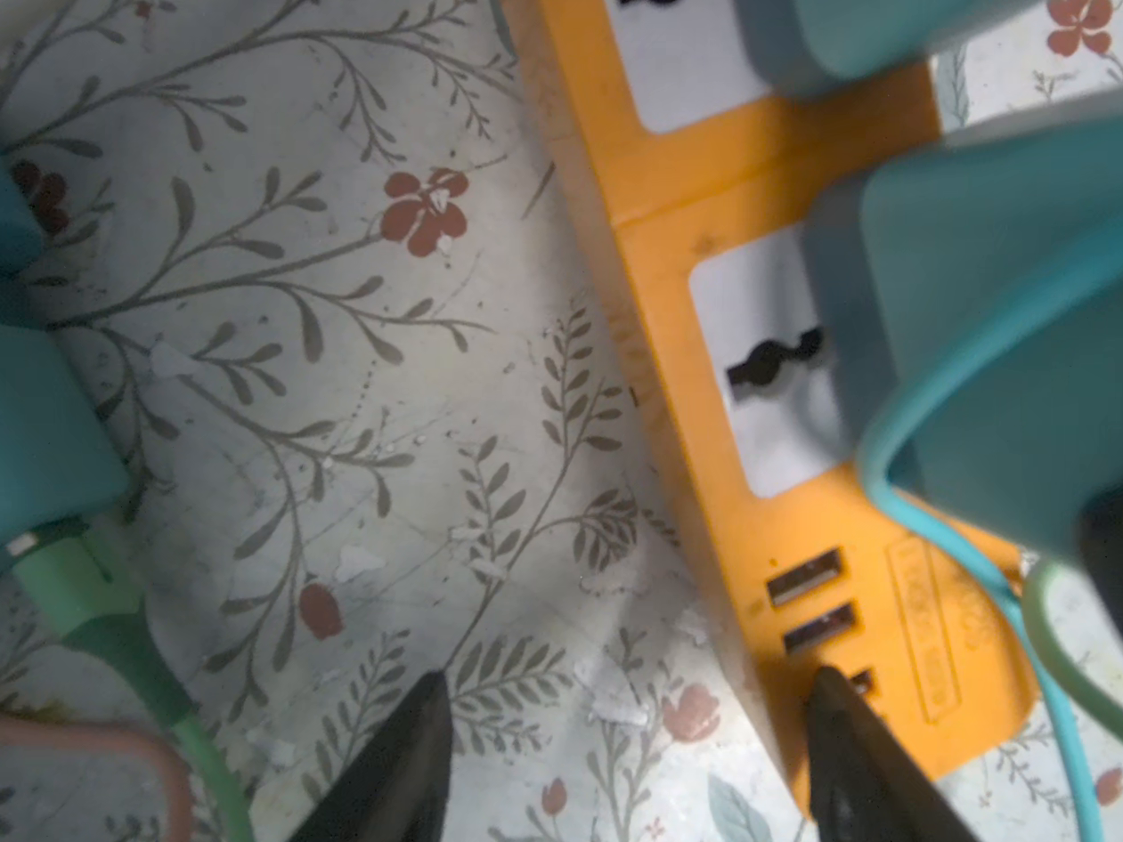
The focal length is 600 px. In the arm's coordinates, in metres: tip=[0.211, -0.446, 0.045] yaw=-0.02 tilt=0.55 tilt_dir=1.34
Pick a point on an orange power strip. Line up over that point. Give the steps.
Orange power strip: at (701, 198)
Going straight down, the gripper lands at: (605, 624)
Error right in the image ≈ 0.008 m
Error up in the image ≈ 0.069 m
Image right, in the arm's axes = (cos(yaw), sin(yaw)) = (cos(-0.02), sin(-0.02)) = (1.000, -0.020)
Image up, in the arm's axes = (-sin(yaw), cos(yaw)) = (0.020, 1.000)
Move = error right * image right + error up * image up = 0.008 * (1.000, -0.020) + 0.069 * (0.020, 1.000) = (0.009, 0.069) m
Target = tip + move = (0.211, -0.446) + (0.009, 0.069) = (0.220, -0.377) m
Distance to move = sqrt(0.009^2 + 0.069^2) = 0.070 m
Already lined up (within 0.02 m)? 0.070 >= 0.02, so no
